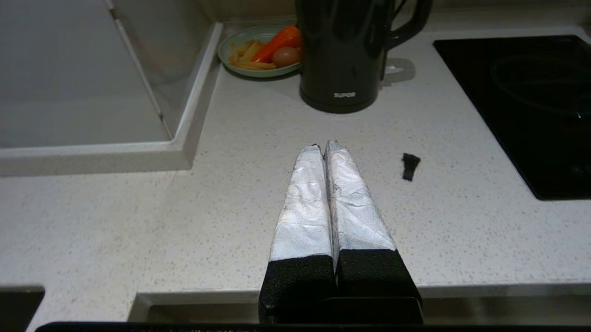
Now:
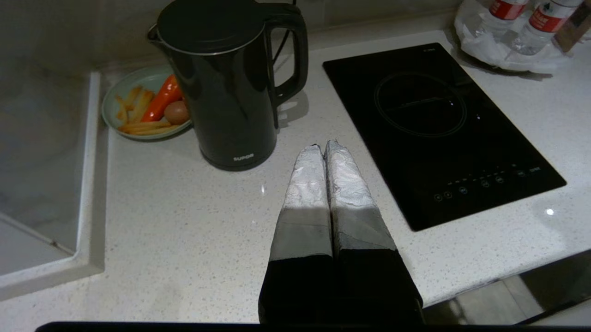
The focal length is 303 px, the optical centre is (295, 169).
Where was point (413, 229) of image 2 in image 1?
[538, 198]
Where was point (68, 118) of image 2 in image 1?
[193, 36]
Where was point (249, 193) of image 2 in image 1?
[343, 132]
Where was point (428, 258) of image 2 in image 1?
[560, 231]
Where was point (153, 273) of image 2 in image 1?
[236, 179]
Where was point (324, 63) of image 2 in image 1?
[435, 42]
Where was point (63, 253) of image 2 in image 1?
[164, 132]
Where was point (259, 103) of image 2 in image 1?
[376, 28]
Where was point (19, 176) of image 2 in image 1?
[153, 40]
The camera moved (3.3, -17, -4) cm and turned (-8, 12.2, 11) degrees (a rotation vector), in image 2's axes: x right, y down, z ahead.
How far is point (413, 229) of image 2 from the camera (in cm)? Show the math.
Match in image 1: (538, 198)
Lens distortion: small
Corrected for the turn = (538, 198) rotated by (8, -12.2, -11) degrees = (445, 119)
Disparity in y = 119 − 229 = -110 px
Pixels from centre = 119 − 169 = -50 px
Depth = (focal length × move down − pixels from centre × move ahead) / disparity = (303 × (-17) − (-50) × (-4)) / (-110) = (-5151 − 200) / (-110) = -5351 / (-110) = 48.6 cm
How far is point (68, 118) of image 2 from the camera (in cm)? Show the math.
Match in image 1: (193, 36)
Lens distortion: small
Corrected for the turn = (193, 36) rotated by (8, -12.2, -11) degrees = (69, -4)
Disparity in y = -4 − 118 = -122 px
Pixels from centre = -4 − 169 = -173 px
Depth = (focal length × move down − pixels from centre × move ahead) / disparity = (303 × (-17) − (-173) × (-4)) / (-122) = (-5151 − 692) / (-122) = -5843 / (-122) = 47.9 cm
